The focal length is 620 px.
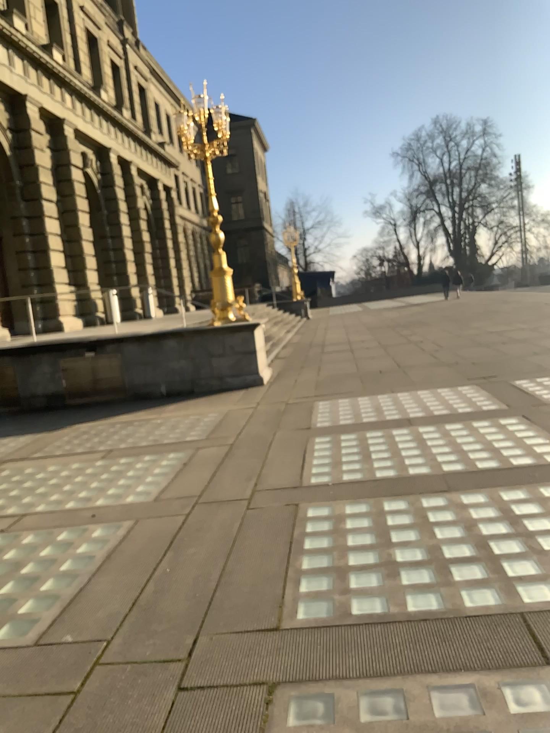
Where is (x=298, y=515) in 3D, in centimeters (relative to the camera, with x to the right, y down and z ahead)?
(17, 109, 426)

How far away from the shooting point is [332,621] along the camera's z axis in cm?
291

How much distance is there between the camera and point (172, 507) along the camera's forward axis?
4.72 m

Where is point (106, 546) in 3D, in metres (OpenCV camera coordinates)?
(-1.12, 1.26, 4.11)

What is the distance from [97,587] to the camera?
355 centimetres

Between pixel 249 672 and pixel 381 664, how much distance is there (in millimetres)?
551

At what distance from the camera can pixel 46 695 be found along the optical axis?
8.53 feet

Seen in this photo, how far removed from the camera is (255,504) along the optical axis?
179 inches

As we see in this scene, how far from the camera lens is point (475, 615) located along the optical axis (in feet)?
9.27

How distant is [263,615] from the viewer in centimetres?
304

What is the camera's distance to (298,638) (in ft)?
9.18

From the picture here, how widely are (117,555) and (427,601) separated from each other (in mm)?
1992

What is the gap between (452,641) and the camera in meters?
2.65

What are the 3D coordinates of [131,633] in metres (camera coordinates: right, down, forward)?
(-0.70, 1.35, 3.02)
